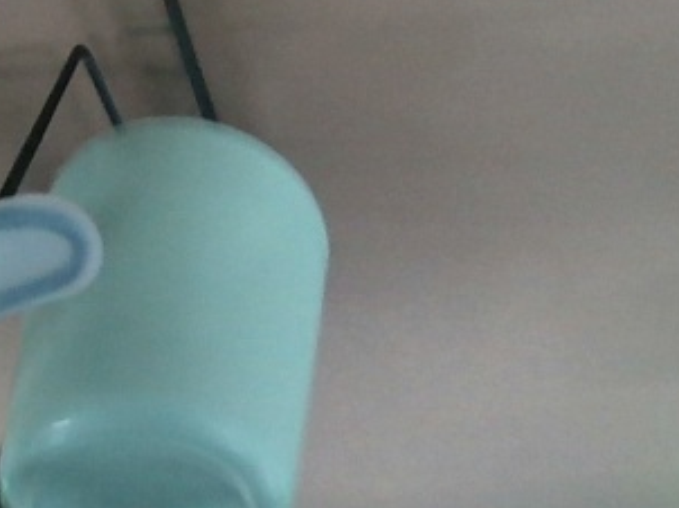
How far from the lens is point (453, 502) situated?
1.409ft

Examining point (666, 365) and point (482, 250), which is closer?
point (482, 250)

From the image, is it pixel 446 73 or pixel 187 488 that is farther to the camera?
pixel 446 73

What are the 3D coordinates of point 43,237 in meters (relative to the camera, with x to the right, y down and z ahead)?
(-0.046, -0.003, 0.132)

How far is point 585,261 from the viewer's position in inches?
13.30

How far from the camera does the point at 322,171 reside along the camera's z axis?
0.304 meters

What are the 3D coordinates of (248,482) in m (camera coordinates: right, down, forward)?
(-0.018, 0.046, 0.172)

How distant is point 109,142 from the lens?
212mm

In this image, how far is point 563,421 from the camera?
1.299 feet

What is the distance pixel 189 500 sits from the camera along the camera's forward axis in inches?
6.88

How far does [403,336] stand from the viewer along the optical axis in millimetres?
357

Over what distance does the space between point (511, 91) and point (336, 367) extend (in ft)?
0.451

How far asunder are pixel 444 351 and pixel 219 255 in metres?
0.192

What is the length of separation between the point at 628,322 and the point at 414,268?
0.301 feet

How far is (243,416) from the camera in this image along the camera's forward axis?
0.561ft

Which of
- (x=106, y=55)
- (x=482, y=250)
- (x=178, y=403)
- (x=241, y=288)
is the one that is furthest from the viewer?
(x=482, y=250)

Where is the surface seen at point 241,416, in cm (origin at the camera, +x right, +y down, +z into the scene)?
(-2.0, 3.2, 17.1)

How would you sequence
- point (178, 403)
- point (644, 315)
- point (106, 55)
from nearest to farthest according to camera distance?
1. point (178, 403)
2. point (106, 55)
3. point (644, 315)

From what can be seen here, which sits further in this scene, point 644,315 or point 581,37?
point 644,315

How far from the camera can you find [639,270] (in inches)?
13.50

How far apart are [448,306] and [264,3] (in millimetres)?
144

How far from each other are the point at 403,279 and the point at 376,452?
10.4cm

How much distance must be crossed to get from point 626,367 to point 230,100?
0.204 m
